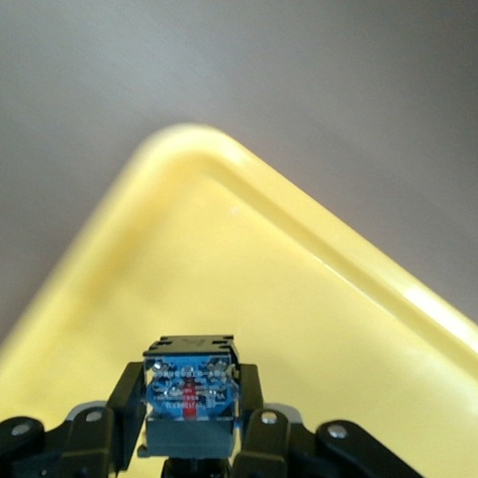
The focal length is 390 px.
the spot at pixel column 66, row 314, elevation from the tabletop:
17 mm.
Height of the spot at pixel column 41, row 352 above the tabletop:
24 mm.
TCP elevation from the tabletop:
94 mm.
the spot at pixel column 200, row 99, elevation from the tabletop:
0 mm.
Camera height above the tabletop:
249 mm.
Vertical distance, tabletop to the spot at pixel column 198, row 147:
25 mm.
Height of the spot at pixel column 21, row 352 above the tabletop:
17 mm.
